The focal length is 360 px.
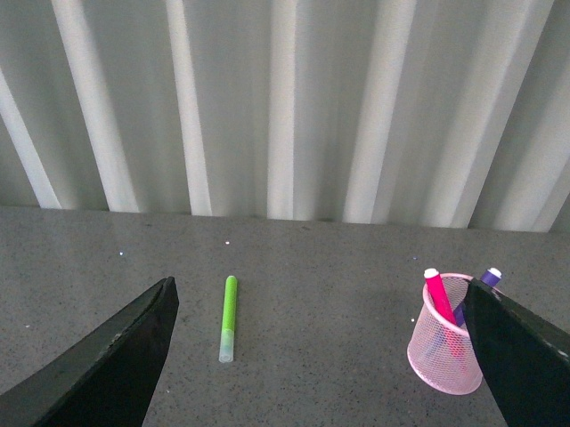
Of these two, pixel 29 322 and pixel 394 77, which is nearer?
pixel 29 322

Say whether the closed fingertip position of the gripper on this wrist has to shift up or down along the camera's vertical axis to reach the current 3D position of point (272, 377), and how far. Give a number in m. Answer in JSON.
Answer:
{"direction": "down", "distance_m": 0.152}

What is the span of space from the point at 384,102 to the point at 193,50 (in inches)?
11.42

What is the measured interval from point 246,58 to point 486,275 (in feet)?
1.478

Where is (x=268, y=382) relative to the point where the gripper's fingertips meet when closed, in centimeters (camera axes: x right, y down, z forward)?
(-2.7, 15.6, 28.0)

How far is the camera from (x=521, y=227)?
2.208 ft

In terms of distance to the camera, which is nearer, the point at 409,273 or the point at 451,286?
the point at 451,286

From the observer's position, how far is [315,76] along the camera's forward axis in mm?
536

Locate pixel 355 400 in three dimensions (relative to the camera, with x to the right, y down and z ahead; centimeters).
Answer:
(7.4, 19.0, 36.8)

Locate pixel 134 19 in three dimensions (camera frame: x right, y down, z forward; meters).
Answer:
(-0.222, -0.296, 0.521)

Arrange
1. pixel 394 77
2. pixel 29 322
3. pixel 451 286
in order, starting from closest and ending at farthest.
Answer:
pixel 451 286 < pixel 29 322 < pixel 394 77

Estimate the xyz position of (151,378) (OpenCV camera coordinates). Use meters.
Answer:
(-0.032, 0.039, 0.085)

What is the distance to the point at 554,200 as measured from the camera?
63.8 centimetres

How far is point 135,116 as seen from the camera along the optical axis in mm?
596

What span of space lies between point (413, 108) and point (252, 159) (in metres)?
0.288

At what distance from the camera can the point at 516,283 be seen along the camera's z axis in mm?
541

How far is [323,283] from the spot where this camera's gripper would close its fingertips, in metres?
0.430

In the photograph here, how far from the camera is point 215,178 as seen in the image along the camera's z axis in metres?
0.628

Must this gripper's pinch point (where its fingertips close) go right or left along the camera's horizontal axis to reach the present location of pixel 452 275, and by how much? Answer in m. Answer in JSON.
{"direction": "right", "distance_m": 0.180}

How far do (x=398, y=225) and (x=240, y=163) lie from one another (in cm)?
32.2

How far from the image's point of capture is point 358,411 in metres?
0.358

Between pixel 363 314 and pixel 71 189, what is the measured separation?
1.898ft

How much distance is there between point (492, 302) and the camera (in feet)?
0.286

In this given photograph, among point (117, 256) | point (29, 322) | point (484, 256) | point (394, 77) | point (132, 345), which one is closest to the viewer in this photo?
point (132, 345)

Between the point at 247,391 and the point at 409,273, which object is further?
the point at 409,273

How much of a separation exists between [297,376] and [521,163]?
21.52 inches

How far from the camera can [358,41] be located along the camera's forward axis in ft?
1.724
